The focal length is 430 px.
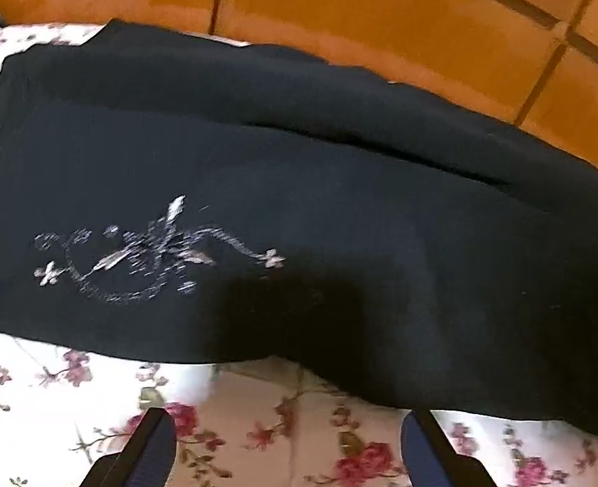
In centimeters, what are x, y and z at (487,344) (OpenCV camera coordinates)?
(10.8, 5.5, 22.4)

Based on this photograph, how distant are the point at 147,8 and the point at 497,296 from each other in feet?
1.590

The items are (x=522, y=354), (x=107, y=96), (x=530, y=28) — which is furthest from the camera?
(x=530, y=28)

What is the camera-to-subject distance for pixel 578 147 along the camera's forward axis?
1.621 ft

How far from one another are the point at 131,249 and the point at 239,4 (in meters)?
0.367

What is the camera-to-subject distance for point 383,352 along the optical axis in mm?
205

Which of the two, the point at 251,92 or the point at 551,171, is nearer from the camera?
the point at 251,92

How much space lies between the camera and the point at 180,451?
0.152 meters

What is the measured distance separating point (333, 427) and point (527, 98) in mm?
482

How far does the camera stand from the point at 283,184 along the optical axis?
0.862ft

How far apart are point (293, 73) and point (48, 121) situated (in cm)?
18.3

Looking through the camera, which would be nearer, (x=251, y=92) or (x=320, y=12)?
(x=251, y=92)

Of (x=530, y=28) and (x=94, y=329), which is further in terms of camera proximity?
(x=530, y=28)

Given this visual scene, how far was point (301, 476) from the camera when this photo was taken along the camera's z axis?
156mm

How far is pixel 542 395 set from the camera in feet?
0.684

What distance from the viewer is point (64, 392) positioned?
0.507 ft

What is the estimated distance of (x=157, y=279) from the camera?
0.646 ft

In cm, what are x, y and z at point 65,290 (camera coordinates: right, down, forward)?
(-11.2, 2.0, 18.4)

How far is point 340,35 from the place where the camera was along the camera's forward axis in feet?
1.503

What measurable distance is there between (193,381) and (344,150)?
198 millimetres

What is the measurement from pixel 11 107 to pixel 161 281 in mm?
206

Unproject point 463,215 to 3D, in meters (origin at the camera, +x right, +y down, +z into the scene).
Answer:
(0.118, -0.023, 0.294)

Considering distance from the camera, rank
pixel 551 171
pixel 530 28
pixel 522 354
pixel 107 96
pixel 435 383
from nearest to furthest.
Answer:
pixel 435 383
pixel 522 354
pixel 107 96
pixel 551 171
pixel 530 28
